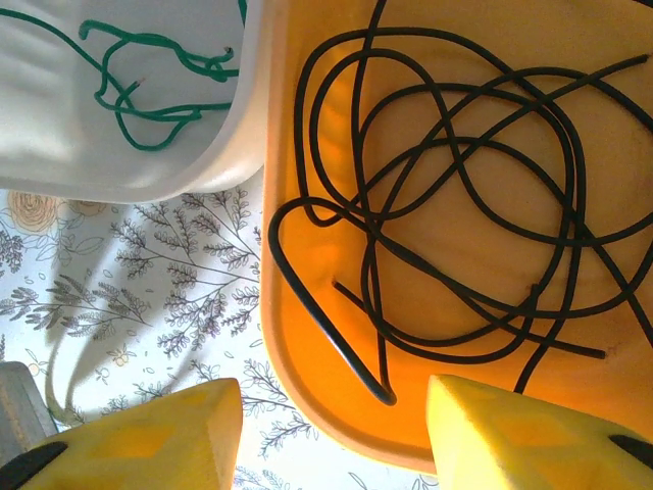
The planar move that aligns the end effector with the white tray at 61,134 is one hundred fifty-three millimetres to the left and thirty-four millimetres up.
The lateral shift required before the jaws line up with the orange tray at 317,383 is five millimetres to the left.
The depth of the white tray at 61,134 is two hundred twenty-five millimetres.
